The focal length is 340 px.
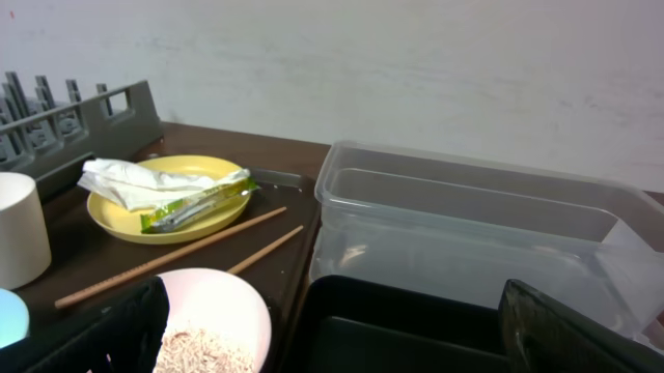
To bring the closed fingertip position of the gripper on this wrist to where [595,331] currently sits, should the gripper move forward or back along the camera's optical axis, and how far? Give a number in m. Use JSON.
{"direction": "back", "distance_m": 0.029}

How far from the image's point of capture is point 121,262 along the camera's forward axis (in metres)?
0.322

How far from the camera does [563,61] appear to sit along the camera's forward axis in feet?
1.637

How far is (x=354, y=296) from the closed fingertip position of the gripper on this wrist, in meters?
0.198

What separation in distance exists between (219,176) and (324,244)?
22.9 centimetres

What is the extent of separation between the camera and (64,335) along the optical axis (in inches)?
2.46

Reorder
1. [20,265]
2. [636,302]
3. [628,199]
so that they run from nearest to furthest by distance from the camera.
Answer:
1. [636,302]
2. [20,265]
3. [628,199]

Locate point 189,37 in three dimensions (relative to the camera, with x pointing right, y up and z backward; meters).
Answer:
(-0.239, 0.252, -0.574)

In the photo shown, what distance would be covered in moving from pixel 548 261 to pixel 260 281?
0.810 ft

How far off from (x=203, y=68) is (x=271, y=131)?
15.9 centimetres

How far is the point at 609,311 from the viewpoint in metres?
0.274

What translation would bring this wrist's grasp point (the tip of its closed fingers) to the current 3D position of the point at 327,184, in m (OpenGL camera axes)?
(-0.001, 0.035, -0.205)

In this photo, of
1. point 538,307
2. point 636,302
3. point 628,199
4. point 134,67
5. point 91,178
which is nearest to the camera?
point 538,307

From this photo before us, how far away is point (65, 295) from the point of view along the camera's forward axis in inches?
11.18

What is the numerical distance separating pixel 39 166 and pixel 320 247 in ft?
1.098

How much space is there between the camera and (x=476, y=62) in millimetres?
519

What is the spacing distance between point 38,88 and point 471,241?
25.41 inches

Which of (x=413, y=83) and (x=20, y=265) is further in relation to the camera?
(x=413, y=83)

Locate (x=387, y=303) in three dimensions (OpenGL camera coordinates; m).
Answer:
(0.049, -0.098, -0.279)

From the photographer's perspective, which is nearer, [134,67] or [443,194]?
[443,194]

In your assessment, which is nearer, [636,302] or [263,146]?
[636,302]

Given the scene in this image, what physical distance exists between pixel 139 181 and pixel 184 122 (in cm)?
28.0

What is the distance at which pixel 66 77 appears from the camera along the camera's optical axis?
0.644 meters

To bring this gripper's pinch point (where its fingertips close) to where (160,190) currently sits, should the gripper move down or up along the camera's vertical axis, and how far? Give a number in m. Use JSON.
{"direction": "up", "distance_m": 0.028}

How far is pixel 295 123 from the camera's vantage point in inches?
24.23

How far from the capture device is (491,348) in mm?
275

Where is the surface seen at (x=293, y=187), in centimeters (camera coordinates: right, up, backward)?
(-5.1, -0.3, -47.9)
